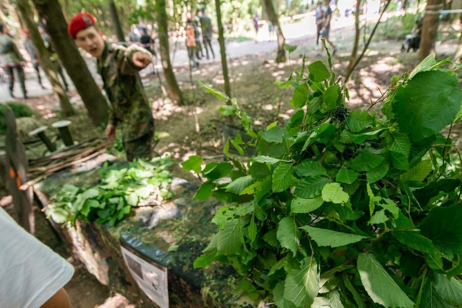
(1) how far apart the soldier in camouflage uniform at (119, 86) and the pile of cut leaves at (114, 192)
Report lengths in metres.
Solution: about 0.84m
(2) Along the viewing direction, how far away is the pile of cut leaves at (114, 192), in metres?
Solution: about 1.47m
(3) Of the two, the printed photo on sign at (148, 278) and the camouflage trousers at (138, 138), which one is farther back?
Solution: the camouflage trousers
